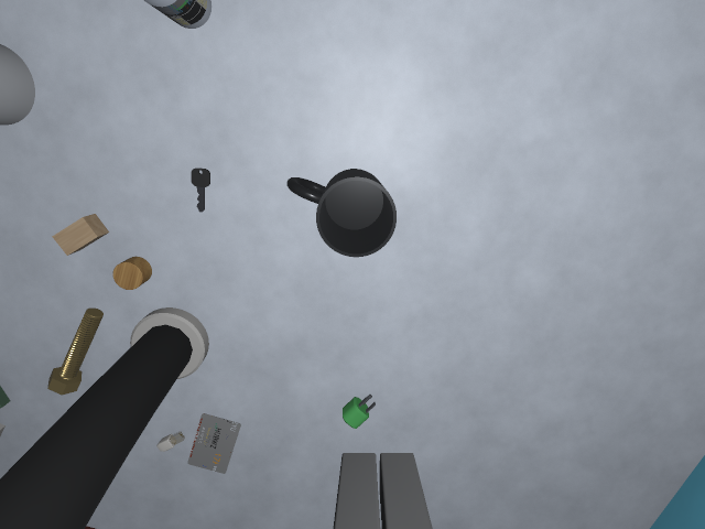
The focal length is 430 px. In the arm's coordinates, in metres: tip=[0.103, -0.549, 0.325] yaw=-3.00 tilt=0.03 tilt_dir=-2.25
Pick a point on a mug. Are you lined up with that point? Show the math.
Mug: at (350, 211)
Spot straight below the gripper: (353, 215)
Gap right in the picture ≈ -0.003 m
Gap up in the picture ≈ 0.005 m
Picture right, in the arm's axes = (cos(yaw), sin(yaw)) = (cos(-3.00), sin(-3.00)) = (-0.990, -0.141)
Picture up, in the arm's axes = (-sin(yaw), cos(yaw)) = (0.141, -0.990)
Move = gap right · picture right + gap up · picture up = -0.003 · (-0.990, -0.141) + 0.005 · (0.141, -0.990) = (0.004, -0.005) m
Goal = tip + move = (0.103, -0.549) + (0.004, -0.005) = (0.107, -0.554) m
Distance to move = √(0.004² + (-0.005)²) = 0.006 m
Lined up (within 0.02 m)? 0.006 < 0.02, so yes
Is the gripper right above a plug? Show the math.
Plug: at (357, 411)
Spot straight below the gripper: (353, 215)
Gap right in the picture ≈ 0.003 m
Gap up in the picture ≈ -0.244 m
Picture right, in the arm's axes = (cos(yaw), sin(yaw)) = (cos(-3.00), sin(-3.00)) = (-0.990, -0.141)
Picture up, in the arm's axes = (-sin(yaw), cos(yaw)) = (0.141, -0.990)
Move = gap right · picture right + gap up · picture up = 0.003 · (-0.990, -0.141) + (-0.244) · (0.141, -0.990) = (-0.037, 0.241) m
Goal = tip + move = (0.103, -0.549) + (-0.037, 0.241) = (0.066, -0.308) m
Distance to move = √((-0.037)² + 0.241²) = 0.244 m
Lined up (within 0.02 m)? 0.244 ≥ 0.02, so no
